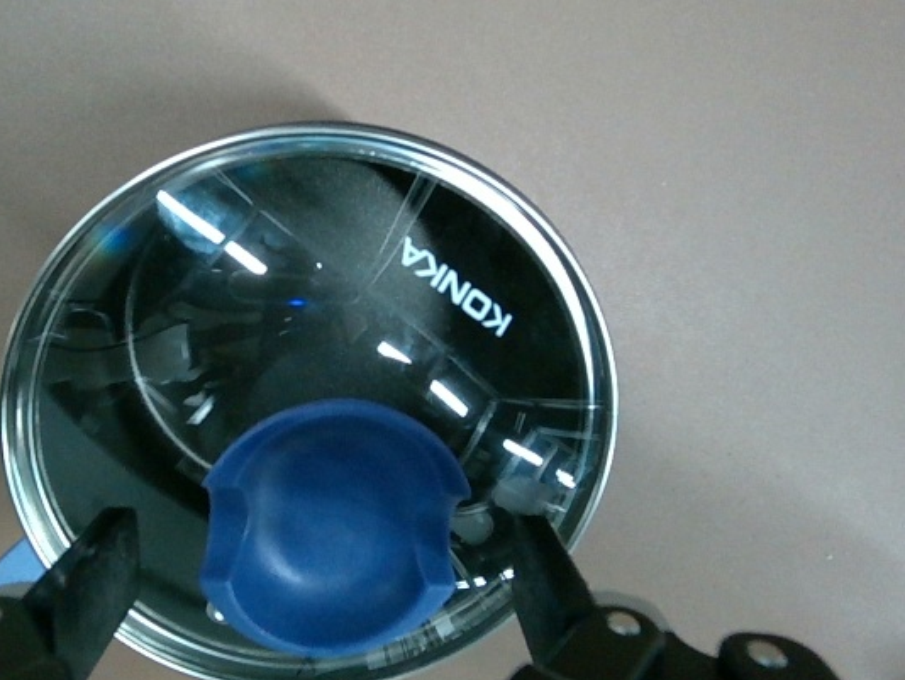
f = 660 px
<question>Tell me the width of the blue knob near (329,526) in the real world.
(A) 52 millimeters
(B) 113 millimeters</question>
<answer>(A)</answer>
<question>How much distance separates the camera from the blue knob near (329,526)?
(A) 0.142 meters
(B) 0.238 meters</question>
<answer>(A)</answer>
